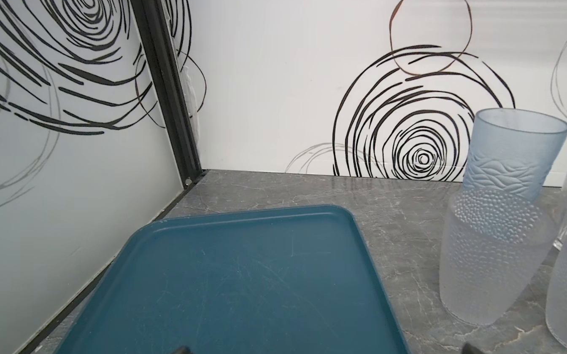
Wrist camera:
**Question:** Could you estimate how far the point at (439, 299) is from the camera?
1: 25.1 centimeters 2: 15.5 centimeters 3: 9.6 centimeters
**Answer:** 1

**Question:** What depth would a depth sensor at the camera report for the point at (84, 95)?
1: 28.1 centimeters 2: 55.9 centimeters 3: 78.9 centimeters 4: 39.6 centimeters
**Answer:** 4

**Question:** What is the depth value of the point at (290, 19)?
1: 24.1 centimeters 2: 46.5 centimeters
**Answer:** 2

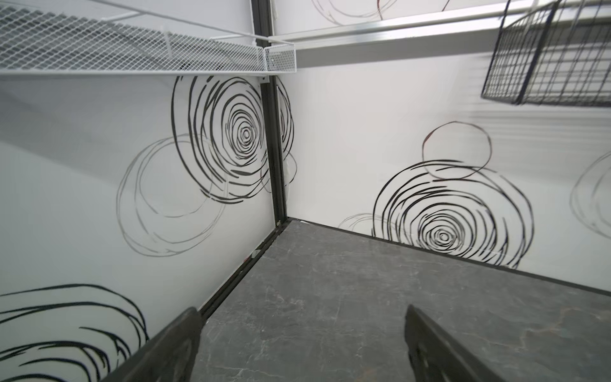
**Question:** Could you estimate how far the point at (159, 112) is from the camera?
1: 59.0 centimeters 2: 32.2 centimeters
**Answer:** 2

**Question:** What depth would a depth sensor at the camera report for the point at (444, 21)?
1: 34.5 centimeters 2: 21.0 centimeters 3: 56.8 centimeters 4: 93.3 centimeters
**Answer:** 1

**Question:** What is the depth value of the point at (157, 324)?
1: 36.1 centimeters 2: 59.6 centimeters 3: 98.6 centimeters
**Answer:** 1

